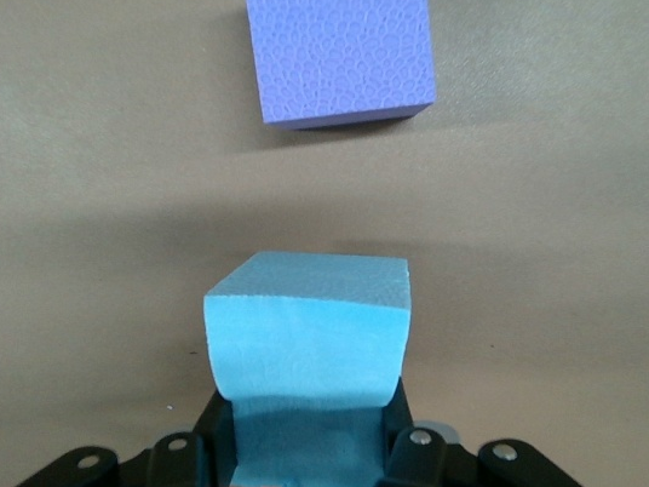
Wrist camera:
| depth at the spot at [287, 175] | 215 millimetres |
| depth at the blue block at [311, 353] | 133 millimetres |
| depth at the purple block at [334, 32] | 144 millimetres |
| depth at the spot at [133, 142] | 217 millimetres |
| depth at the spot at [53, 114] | 217 millimetres |
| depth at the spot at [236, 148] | 214 millimetres |
